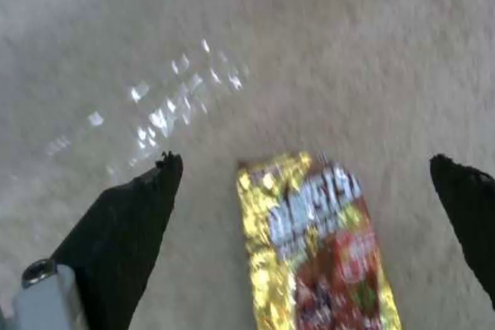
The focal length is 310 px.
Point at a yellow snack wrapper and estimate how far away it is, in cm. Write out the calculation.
Position in the image: (320, 266)
Endpoints: (250, 277), (379, 252)
Size in the image = √((379 − 250)² + (277 − 252)²) = 131 px
True size ≈ 6.6 cm
Depth = focal length × true size ÷ size in the image = 310 × 6.6 ÷ 131 = 15.6 cm
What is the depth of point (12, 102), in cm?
20.5
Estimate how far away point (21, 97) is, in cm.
20.6
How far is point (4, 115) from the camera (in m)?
0.202
